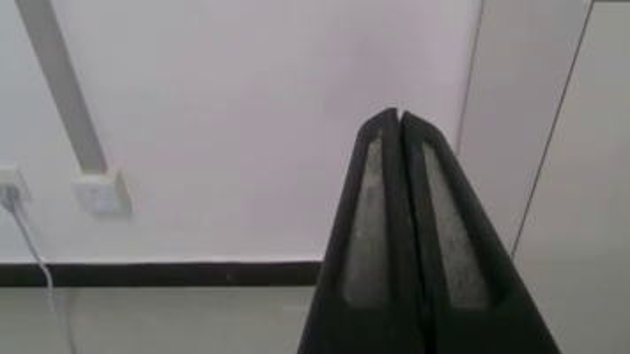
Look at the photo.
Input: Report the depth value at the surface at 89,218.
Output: 43.1 in
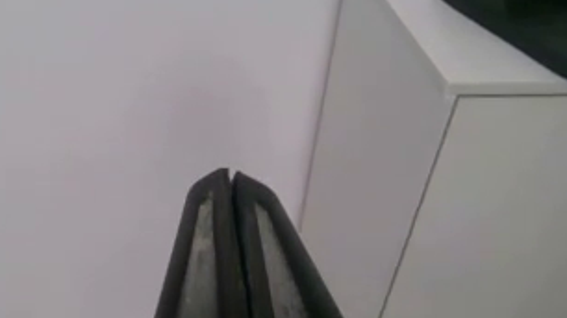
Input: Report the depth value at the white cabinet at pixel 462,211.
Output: 22.8 in
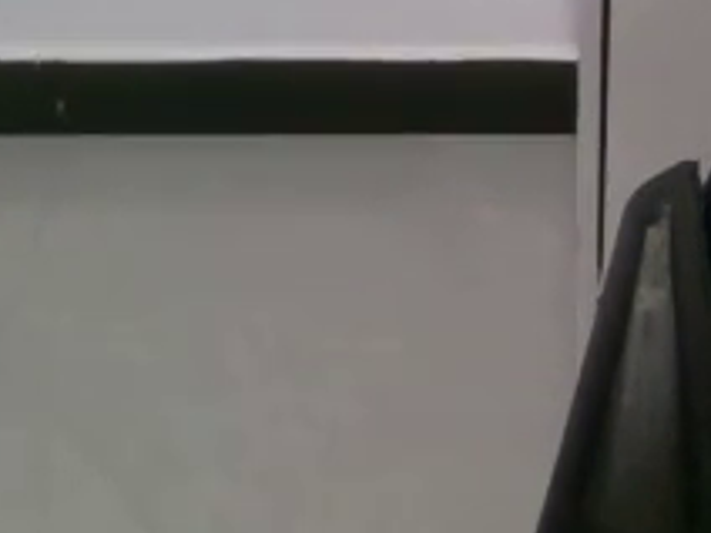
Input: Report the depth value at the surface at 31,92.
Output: 37.1 in
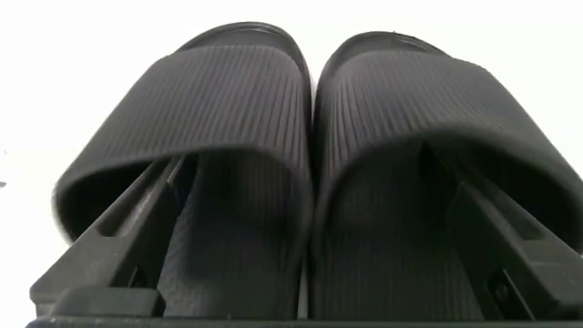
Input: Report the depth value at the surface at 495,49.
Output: 9.9 in
